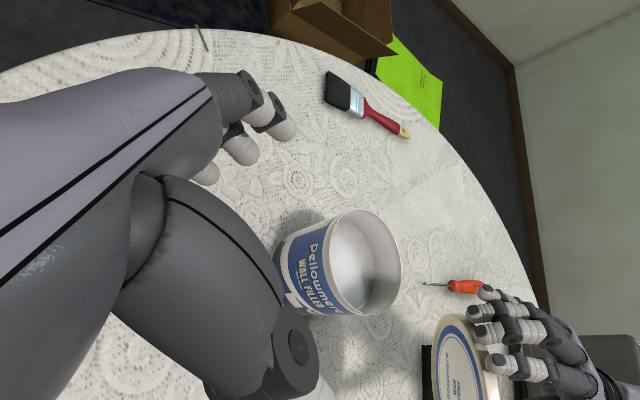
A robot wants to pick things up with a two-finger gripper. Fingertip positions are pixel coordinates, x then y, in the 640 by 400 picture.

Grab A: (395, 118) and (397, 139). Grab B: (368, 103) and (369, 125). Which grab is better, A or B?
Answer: B

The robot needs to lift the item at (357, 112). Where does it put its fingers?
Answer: [[353, 81], [360, 131]]

